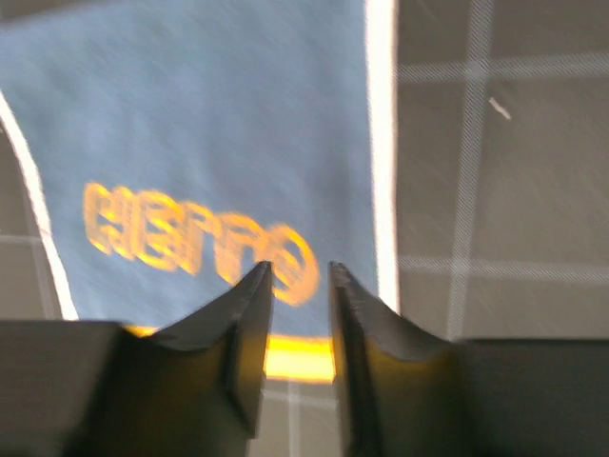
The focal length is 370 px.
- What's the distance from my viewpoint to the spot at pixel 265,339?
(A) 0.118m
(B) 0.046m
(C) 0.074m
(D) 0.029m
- A
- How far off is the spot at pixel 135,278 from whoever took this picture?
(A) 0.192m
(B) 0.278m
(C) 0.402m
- B
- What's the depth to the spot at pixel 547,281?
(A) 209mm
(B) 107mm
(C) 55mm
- A
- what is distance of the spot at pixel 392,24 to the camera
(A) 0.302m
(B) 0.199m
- B
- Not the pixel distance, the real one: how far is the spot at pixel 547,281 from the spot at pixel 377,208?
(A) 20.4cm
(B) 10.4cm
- B
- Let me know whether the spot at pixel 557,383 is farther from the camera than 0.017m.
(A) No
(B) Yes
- B
